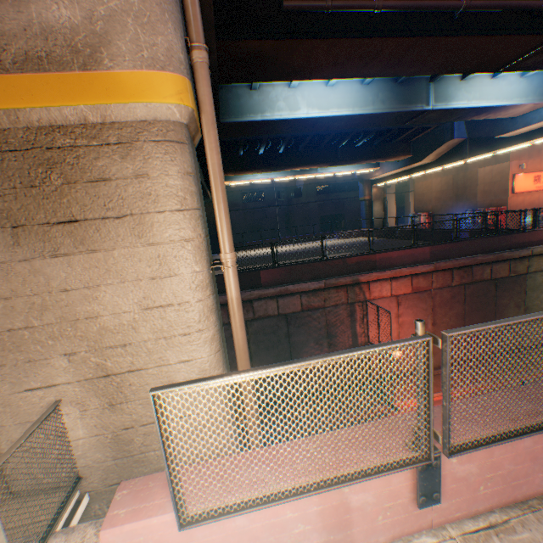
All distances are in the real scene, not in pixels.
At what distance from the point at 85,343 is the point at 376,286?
13097 mm

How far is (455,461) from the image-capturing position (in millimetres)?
2715

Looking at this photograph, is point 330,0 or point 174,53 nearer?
point 174,53

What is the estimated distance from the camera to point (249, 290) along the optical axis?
12914 mm

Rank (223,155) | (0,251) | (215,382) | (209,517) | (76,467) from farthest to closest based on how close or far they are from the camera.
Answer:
1. (223,155)
2. (76,467)
3. (0,251)
4. (209,517)
5. (215,382)

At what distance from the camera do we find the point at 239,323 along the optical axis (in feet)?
13.5

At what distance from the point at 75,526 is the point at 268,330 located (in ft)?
34.7

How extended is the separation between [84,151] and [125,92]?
2.64 ft

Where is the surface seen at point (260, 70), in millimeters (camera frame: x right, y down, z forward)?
(-322, -6091, 8242)

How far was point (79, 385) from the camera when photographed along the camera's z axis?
3.45 metres

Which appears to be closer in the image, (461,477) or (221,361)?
(461,477)

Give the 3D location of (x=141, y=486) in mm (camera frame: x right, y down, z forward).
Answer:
(-1232, 2035, 2568)

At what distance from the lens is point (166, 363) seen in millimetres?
3596

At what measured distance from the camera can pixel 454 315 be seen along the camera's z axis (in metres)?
15.1

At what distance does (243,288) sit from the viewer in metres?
13.0

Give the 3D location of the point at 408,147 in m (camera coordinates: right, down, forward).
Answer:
(12.74, -11.55, 25.23)

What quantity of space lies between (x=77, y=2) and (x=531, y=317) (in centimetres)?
528

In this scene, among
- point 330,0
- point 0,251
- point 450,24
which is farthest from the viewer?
point 450,24

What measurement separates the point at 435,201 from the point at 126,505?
37.2m

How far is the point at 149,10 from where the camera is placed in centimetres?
293

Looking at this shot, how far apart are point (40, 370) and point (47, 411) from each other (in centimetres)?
50

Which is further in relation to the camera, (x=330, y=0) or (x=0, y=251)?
(x=330, y=0)

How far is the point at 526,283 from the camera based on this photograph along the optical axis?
51.1 feet
